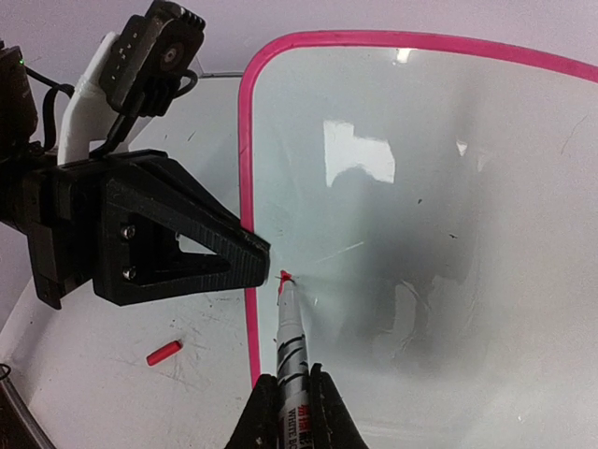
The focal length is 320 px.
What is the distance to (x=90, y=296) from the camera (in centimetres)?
38.3

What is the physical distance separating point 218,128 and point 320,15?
0.899ft

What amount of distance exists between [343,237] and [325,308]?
0.115 ft

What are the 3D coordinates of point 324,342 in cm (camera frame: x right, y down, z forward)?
(1.5, 5.5, 14.5)

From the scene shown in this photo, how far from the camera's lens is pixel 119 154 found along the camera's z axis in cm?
15.2

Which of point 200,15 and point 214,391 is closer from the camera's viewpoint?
point 214,391

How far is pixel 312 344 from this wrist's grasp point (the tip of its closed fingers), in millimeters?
55

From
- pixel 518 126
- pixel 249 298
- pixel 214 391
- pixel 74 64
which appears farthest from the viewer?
pixel 74 64

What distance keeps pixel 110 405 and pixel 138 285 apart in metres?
0.265

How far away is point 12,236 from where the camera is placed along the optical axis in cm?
40.4

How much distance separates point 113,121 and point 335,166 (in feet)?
0.365

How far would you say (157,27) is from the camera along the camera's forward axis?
0.107 m

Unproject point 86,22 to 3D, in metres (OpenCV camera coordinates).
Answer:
(-0.384, -0.378, 0.432)

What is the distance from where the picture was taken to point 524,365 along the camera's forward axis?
11.3 cm

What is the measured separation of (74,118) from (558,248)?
213 millimetres

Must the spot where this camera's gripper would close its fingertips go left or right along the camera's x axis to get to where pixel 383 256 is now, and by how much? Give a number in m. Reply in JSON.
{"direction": "right", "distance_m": 0.033}

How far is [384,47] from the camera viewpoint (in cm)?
9.5

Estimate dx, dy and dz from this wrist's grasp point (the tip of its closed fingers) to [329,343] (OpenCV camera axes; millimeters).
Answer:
(15, 4, 51)

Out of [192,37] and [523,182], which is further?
[192,37]

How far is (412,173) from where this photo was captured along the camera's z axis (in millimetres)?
107

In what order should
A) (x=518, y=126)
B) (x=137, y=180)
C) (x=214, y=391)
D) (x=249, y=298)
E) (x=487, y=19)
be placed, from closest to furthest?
1. (x=518, y=126)
2. (x=137, y=180)
3. (x=249, y=298)
4. (x=214, y=391)
5. (x=487, y=19)

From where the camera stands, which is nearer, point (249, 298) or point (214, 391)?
point (249, 298)

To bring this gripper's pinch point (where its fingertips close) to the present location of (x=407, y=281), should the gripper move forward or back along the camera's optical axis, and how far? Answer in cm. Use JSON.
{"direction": "forward", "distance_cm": 2.7}

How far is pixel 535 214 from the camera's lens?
0.094 metres

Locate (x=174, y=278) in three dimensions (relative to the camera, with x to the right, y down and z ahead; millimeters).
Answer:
(-55, 24, 141)

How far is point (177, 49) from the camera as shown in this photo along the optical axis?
4.95 inches

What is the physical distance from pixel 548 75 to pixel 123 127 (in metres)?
0.182
